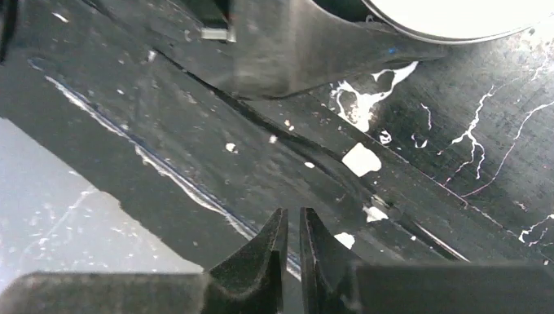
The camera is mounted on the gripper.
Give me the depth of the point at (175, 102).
The depth is 23.4 centimeters.
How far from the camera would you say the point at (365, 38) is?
10.7 centimeters.
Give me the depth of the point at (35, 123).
I'd estimate 28.4 centimeters.
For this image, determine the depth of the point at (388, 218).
I'd estimate 19.8 centimeters.
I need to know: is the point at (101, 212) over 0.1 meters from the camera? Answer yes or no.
yes
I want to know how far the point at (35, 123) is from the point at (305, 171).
Straight line: 21.9 centimeters.
